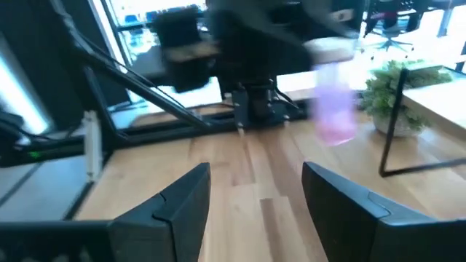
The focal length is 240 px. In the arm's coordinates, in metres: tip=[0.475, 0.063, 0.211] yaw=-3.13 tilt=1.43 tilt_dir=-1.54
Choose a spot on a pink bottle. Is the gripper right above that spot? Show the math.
Pink bottle: pixel (332, 49)
Going straight down, the gripper lands: below the image
Offset right in the image ≈ 0.058 m
Offset up in the image ≈ 0.074 m
Image right, in the arm's axes = (cos(yaw), sin(yaw)) = (cos(-3.13), sin(-3.13)) = (-1.000, -0.012)
Image up, in the arm's axes = (-sin(yaw), cos(yaw)) = (0.012, -1.000)
Move = offset right × image right + offset up × image up = 0.058 × (-1.000, -0.012) + 0.074 × (0.012, -1.000) = (-0.057, -0.075) m
New position = tip + move = (0.475, 0.063) + (-0.057, -0.075) = (0.418, -0.012) m
Length of the move = √((-0.057)² + (-0.075)²) = 0.094 m
Lined up (within 0.02 m)? 0.094 ≥ 0.02, so no
